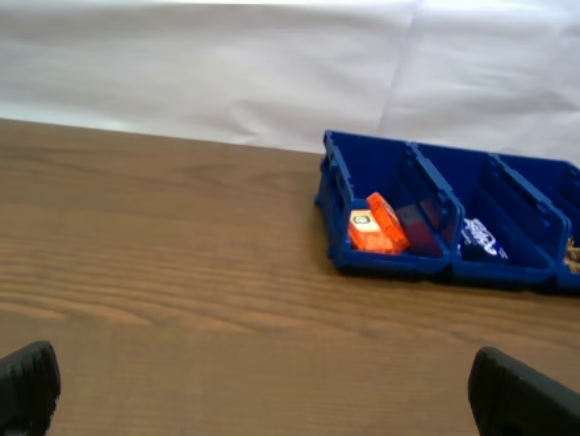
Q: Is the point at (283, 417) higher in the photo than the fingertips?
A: No
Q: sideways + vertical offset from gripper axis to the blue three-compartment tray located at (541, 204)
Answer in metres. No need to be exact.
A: Right 0.25 m; down 0.09 m
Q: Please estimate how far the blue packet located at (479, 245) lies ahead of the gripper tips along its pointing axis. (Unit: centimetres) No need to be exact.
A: Approximately 29 cm
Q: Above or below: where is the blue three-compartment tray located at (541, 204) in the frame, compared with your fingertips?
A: Above
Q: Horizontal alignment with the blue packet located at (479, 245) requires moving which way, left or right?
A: Right
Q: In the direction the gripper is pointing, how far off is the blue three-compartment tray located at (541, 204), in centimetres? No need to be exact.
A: Approximately 30 cm
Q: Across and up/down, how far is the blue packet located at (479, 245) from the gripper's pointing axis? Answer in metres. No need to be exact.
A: Right 0.19 m; down 0.13 m
